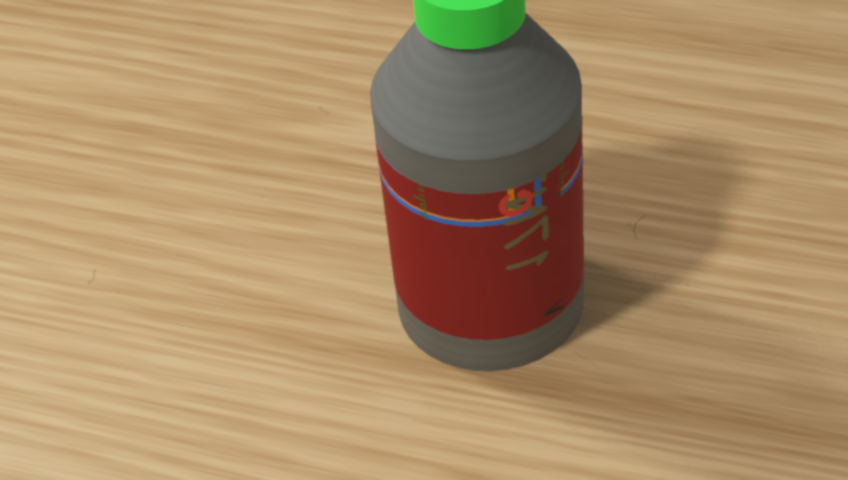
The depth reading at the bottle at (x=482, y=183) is 45.2 centimeters.
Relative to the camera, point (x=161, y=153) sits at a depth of 59.1 centimeters.
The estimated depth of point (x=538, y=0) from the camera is 63.5 centimeters.
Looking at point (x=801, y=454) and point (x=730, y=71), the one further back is point (x=730, y=71).
